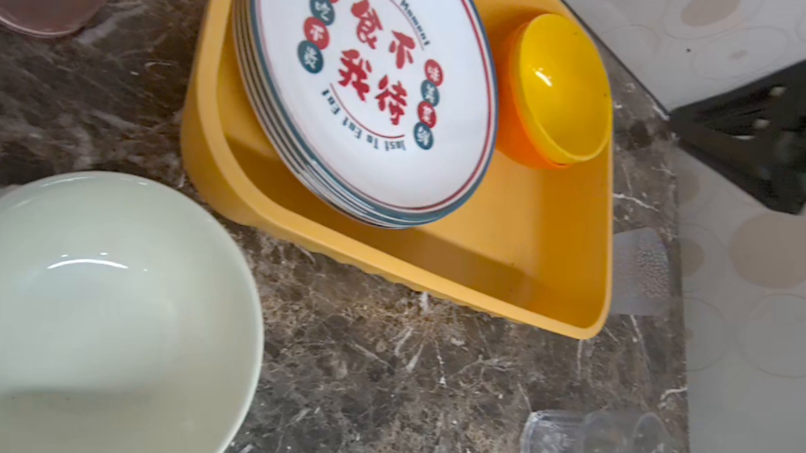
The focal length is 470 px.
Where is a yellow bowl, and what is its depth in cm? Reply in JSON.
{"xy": [558, 92], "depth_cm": 40.9}
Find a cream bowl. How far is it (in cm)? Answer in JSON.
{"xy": [82, 337], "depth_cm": 20.9}
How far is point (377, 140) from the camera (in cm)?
29.8
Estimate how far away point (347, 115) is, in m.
0.286
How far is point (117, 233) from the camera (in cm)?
19.9
